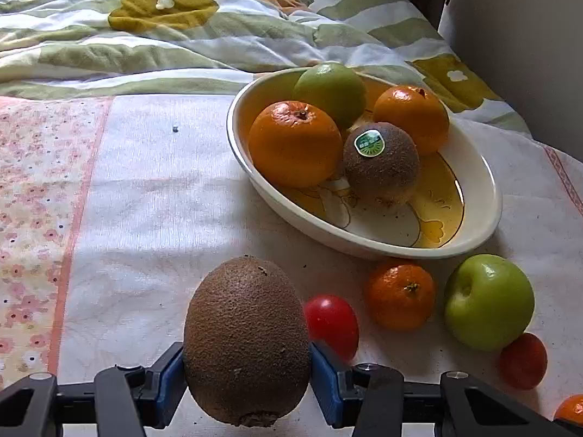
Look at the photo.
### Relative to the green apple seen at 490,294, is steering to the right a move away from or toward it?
toward

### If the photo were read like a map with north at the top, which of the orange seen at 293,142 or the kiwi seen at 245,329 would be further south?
the kiwi

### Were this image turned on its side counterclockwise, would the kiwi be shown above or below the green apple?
below

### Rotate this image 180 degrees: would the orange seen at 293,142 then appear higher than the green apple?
no

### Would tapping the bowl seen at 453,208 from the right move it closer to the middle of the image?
yes

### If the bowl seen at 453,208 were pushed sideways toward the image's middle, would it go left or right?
left

